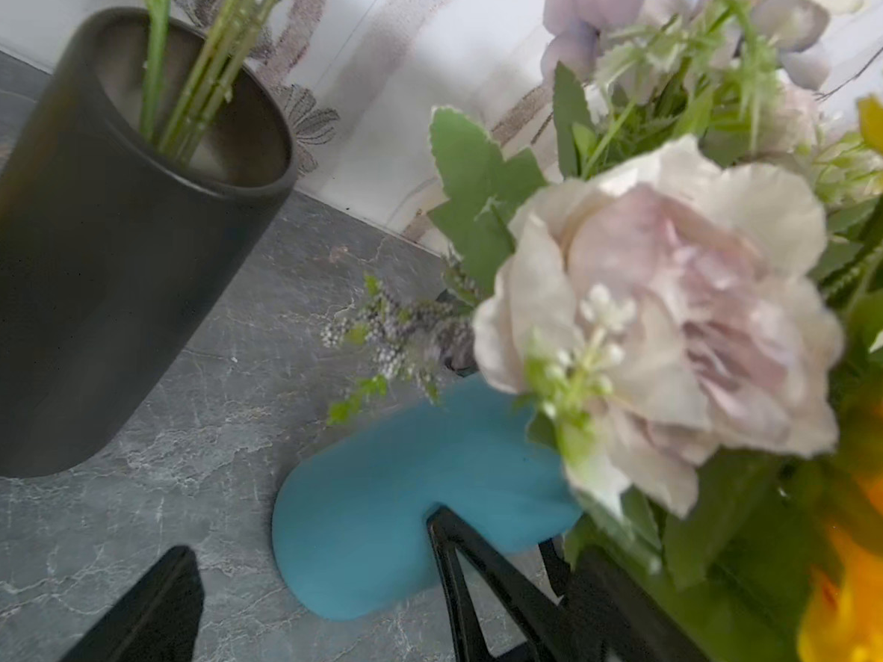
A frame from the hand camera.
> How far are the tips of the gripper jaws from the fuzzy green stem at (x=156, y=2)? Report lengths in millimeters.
156mm
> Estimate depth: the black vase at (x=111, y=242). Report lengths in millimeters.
148mm
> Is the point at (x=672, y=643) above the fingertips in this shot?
no
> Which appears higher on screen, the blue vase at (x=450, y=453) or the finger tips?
the blue vase at (x=450, y=453)
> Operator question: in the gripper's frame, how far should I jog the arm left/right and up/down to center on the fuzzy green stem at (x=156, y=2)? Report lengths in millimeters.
left: 67mm, then up: 92mm
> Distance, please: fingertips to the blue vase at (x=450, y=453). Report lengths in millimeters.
134mm
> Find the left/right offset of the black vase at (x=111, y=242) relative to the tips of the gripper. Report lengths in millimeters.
left: 79mm
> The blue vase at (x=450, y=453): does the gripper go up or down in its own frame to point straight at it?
down
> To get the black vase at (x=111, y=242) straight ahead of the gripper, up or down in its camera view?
up
